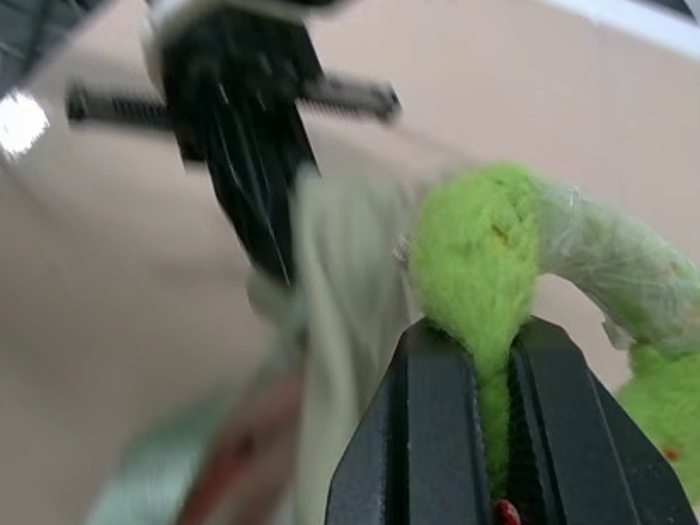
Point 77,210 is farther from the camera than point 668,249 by 0.23 m.
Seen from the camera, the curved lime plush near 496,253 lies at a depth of 0.08 m.
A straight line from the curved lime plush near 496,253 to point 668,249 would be 0.04 m long.
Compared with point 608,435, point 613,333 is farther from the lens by 0.05 m.
